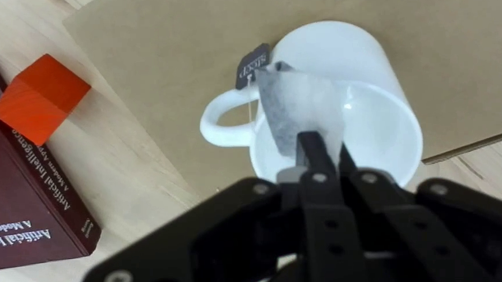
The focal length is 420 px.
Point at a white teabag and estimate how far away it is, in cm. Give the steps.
Location: (300, 95)
Opposite edges: (288, 156), (307, 73)
Size in the image = √((307 − 288)² + (156 − 73)²) = 85 px
Actual size ≈ 3.5 cm
Distance = focal length × actual size ÷ size in the image = 420 × 3.5 ÷ 85 = 17.3 cm
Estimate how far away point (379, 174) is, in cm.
12.9
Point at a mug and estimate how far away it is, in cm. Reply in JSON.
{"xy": [330, 49], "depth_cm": 21.1}
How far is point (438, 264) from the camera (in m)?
0.085
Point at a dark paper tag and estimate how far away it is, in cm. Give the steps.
Location: (253, 57)
Opposite edges: (235, 85), (268, 44)
Size in the image = √((268 − 235)² + (85 − 44)²) = 53 px
Actual size ≈ 3.4 cm
Distance = focal length × actual size ÷ size in the image = 420 × 3.4 ÷ 53 = 26.9 cm
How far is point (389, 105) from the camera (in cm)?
21.3
